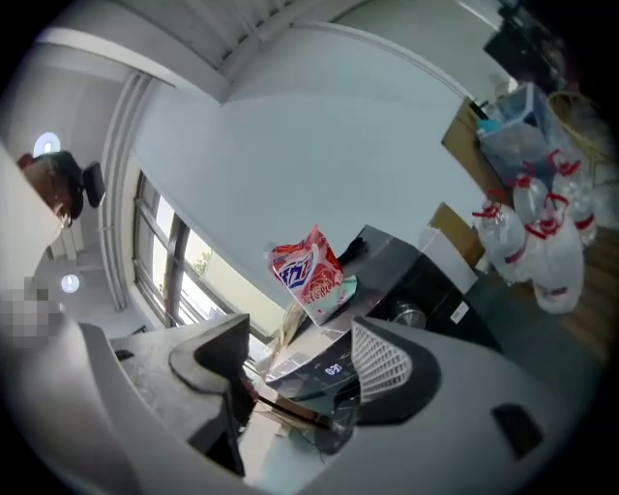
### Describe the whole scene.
A wide fisheye view shows a room with pale walls, with two gripper jaws in the foreground. Between and beyond them is a black appliance with a lit display, with a red printed packet on it. A window is on the left, and clear bottles with red handles stand near boxes and a bin on the right.

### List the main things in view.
A gripper, a black appliance with a lit display, a red printed packet, clear plastic bottles with red handles, boxes, a plastic bin and a window.

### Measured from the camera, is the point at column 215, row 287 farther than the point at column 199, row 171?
Yes

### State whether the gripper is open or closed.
Open

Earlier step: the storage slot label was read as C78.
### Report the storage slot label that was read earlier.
C78

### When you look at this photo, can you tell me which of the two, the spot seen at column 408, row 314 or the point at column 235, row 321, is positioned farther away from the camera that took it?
spot seen at column 408, row 314

